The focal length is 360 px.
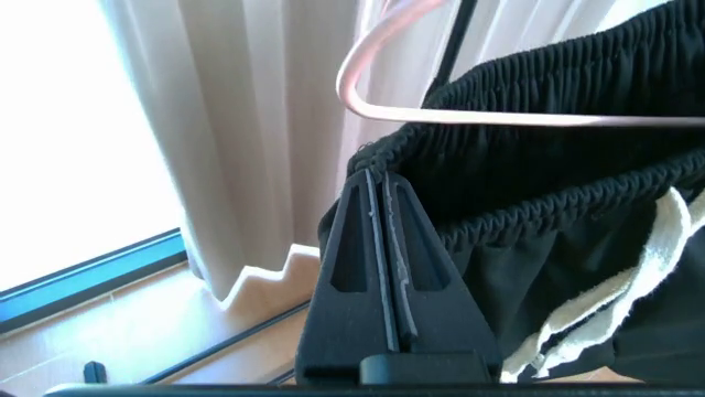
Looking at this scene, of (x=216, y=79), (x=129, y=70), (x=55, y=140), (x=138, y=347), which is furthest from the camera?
(x=138, y=347)

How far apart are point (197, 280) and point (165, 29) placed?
82.7cm

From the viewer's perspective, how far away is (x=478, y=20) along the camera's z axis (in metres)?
0.84

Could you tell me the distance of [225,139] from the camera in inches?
30.22

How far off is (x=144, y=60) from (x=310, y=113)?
364 millimetres

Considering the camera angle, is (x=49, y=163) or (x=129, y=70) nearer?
(x=129, y=70)

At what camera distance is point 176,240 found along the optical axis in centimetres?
118.2

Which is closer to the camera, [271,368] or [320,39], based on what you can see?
[320,39]

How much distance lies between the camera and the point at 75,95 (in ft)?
2.45

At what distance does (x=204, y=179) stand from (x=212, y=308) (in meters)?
0.50

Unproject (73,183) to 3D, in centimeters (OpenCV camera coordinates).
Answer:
(-69.8, -4.0, 90.3)

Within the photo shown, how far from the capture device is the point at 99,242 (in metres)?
1.07

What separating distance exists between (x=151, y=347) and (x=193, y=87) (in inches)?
29.89

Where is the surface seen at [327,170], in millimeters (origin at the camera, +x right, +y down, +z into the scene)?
(-56, -77, 952)

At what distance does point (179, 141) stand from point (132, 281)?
69.0cm

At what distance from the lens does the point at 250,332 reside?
1.06 m

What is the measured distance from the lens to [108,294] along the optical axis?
3.573ft

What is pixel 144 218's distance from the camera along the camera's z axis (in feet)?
3.62

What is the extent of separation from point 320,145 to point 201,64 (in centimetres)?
33.3

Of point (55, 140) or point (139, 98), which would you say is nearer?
point (139, 98)

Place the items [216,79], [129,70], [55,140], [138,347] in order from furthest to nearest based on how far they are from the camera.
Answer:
[138,347]
[55,140]
[216,79]
[129,70]

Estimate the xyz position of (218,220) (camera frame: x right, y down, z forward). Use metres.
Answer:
(-0.328, 0.052, 0.906)

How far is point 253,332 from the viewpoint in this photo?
1.06m
